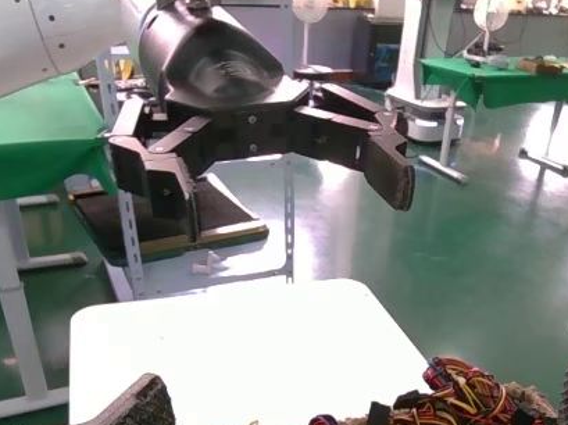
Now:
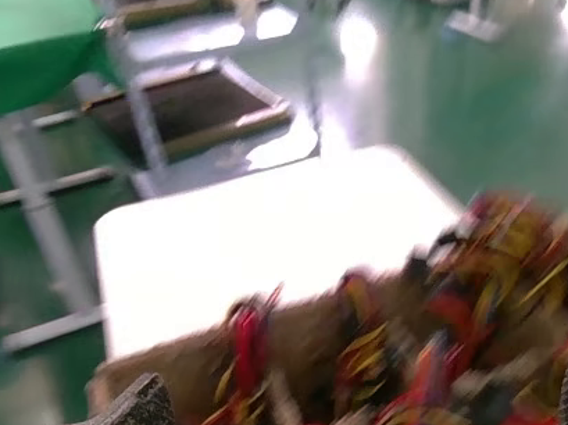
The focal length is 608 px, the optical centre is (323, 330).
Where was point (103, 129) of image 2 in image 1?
[84, 219]
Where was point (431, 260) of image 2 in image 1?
[392, 409]
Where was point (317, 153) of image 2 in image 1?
[287, 271]
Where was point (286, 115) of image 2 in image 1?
[261, 231]
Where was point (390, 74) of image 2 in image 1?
[363, 197]
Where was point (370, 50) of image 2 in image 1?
[346, 174]
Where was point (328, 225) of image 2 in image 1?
[296, 345]
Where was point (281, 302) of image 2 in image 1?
out of view
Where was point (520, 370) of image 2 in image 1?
out of view
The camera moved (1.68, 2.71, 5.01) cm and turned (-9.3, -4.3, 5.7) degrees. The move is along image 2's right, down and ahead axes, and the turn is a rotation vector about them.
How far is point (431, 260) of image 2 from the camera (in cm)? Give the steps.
Same point in image 1: (392, 409)
Lens distortion: small
With the camera's turn undone = (392, 409) rotated by (9.3, 4.3, -5.7) degrees = (441, 301)
Disparity in y = 301 - 260 = 41 px
Pixels from centre = 301 - 330 = -29 px
Depth = (focal length * move down - pixels from centre * move ahead) / disparity = (608 * 2.71 - (-29) * 5.01) / 41 = (1647.68 - (-145.29)) / 41 = 1792.97 / 41 = 43.7 cm
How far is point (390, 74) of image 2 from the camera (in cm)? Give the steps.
Same point in image 1: (363, 197)
Lens distortion: small
With the camera's turn undone = (363, 197) rotated by (9.3, 4.3, -5.7) degrees = (393, 82)
Disparity in y = 82 - 74 = 8 px, too small to triangulate
Estimated depth ≈ 307.7 cm
